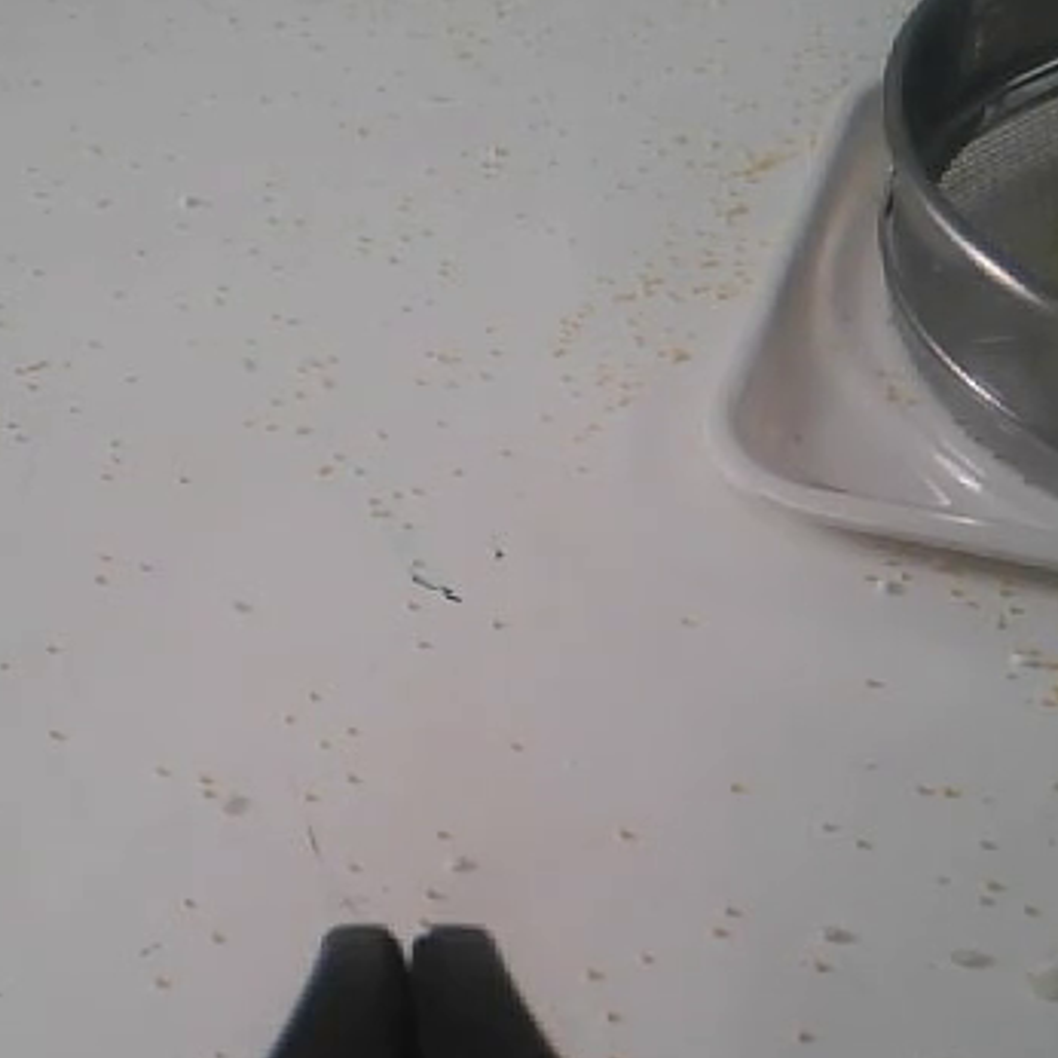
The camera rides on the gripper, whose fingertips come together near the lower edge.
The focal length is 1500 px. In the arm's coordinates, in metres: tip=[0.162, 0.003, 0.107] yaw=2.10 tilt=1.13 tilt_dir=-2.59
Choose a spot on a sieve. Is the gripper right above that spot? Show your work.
Sieve: pixel (1056, 99)
Where the gripper would land: below the picture
Gap right in the picture ≈ 0.171 m
Gap up in the picture ≈ 0.320 m
Picture right, in the arm's axes = (cos(yaw), sin(yaw)) = (cos(2.10), sin(2.10)) = (-0.505, 0.863)
Picture up, in the arm's axes = (-sin(yaw), cos(yaw)) = (-0.863, -0.505)
Move = gap right × picture right + gap up × picture up = 0.171 × (-0.505, 0.863) + 0.320 × (-0.863, -0.505) = (-0.363, -0.014) m
Goal = tip + move = (0.162, 0.003) + (-0.363, -0.014) = (-0.201, -0.011) m
Length of the move = √((-0.363)² + (-0.014)²) = 0.363 m
Lined up (within 0.02 m)? 0.363 ≥ 0.02, so no
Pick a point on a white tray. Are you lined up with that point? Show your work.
White tray: pixel (833, 429)
Where the gripper would land: below the picture
Gap right in the picture ≈ 0.096 m
Gap up in the picture ≈ 0.213 m
Picture right, in the arm's axes = (cos(yaw), sin(yaw)) = (cos(2.10), sin(2.10)) = (-0.505, 0.863)
Picture up, in the arm's axes = (-sin(yaw), cos(yaw)) = (-0.863, -0.505)
Move = gap right × picture right + gap up × picture up = 0.096 × (-0.505, 0.863) + 0.213 × (-0.863, -0.505) = (-0.232, -0.025) m
Goal = tip + move = (0.162, 0.003) + (-0.232, -0.025) = (-0.070, -0.022) m
Length of the move = √((-0.232)² + (-0.025)²) = 0.233 m
Lined up (within 0.02 m)? 0.233 ≥ 0.02, so no
